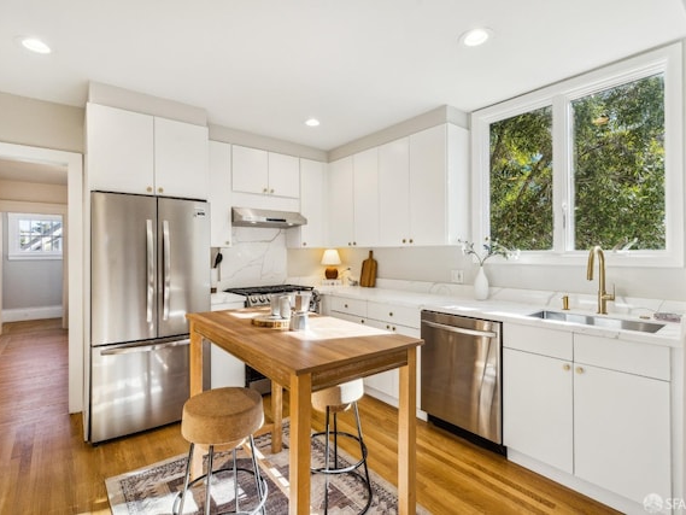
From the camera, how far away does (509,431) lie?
2317mm

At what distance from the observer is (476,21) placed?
6.38 ft

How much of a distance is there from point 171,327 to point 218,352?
508 millimetres

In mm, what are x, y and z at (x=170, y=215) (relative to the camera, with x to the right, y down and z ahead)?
(-1323, -323, 2822)

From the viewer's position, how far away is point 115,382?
261 cm

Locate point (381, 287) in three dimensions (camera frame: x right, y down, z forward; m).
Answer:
(0.42, 0.33, 4.04)

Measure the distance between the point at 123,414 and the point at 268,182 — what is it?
7.75 ft

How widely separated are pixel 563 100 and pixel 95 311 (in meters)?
3.63

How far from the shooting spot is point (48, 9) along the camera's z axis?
181cm

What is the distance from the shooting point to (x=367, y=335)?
1656 millimetres

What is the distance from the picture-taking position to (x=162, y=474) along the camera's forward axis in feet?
7.22

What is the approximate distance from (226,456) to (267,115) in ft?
8.82

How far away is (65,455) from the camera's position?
240 centimetres

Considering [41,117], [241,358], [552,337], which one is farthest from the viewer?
[41,117]

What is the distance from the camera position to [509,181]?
121 inches

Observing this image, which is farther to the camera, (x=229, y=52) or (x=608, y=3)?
(x=229, y=52)

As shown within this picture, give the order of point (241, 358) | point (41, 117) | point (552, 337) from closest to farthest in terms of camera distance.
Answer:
point (241, 358)
point (552, 337)
point (41, 117)

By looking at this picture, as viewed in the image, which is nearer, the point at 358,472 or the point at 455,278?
the point at 358,472

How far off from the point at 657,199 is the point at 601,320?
2.69 ft

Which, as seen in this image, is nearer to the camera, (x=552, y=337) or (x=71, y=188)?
(x=552, y=337)

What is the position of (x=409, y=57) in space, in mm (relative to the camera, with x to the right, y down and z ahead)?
(411, -1243, 2306)

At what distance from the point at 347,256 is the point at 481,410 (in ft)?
8.07

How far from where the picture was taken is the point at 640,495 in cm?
180
